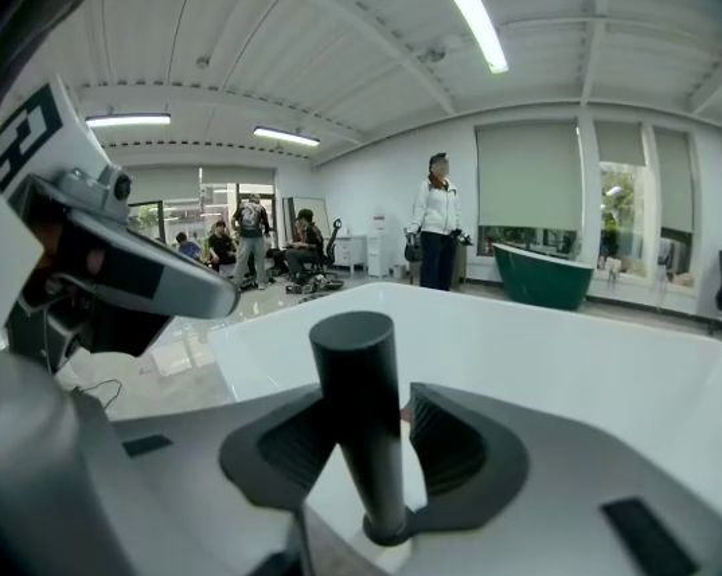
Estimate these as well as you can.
I want to know how far point [542, 137] is from the camera. Measure in metres. Just the number.
Answer:
1.83
Need to know if point [459, 194] is further from the camera than point [198, 200].
Answer:
Nope.
What depth would a depth sensor at the camera report for point [269, 118] (metres)? Just the number.
Answer:
2.70
Guess how far point [257, 236] is from the lens. Measure in metres. Just the number.
Answer:
3.06
